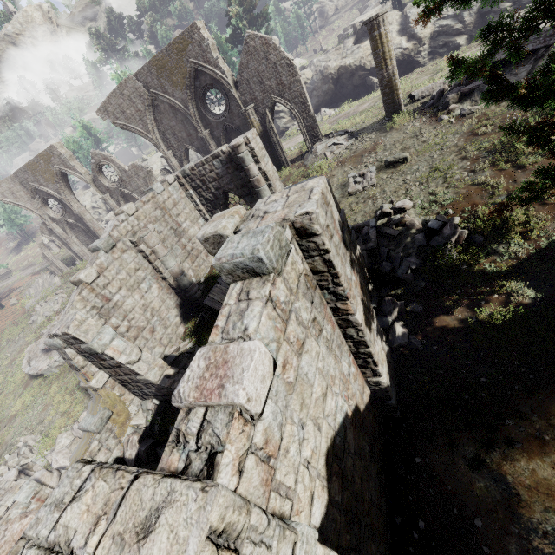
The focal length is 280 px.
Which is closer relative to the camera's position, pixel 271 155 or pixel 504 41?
pixel 504 41

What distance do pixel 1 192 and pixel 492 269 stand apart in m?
37.3

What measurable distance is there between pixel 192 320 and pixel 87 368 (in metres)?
5.01

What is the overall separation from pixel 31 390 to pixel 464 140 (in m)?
27.1

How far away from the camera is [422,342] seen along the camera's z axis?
759 centimetres

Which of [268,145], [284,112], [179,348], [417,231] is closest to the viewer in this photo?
[417,231]

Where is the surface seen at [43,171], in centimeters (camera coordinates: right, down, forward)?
(-2055, -934, 2441)

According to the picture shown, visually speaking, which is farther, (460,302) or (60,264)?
(60,264)

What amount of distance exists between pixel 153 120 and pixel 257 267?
22925 mm

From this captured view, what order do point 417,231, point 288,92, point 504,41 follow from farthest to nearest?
point 288,92
point 417,231
point 504,41

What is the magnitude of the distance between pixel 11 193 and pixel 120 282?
81.5ft

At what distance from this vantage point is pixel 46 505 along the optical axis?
173 cm

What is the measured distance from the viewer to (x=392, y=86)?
15.1 m

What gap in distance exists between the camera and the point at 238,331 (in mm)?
2783

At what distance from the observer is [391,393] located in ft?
20.7

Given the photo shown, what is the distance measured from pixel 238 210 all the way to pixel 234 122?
57.8ft

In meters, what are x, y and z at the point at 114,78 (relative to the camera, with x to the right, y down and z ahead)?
(-23.80, -28.98, 40.41)

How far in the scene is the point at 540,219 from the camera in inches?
316

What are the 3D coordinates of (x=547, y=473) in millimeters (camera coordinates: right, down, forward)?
(4928, 3583, 5062)

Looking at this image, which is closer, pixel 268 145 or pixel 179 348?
pixel 179 348

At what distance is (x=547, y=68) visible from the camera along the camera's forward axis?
2.95 m

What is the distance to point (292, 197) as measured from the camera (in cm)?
432

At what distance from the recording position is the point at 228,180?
1498 centimetres
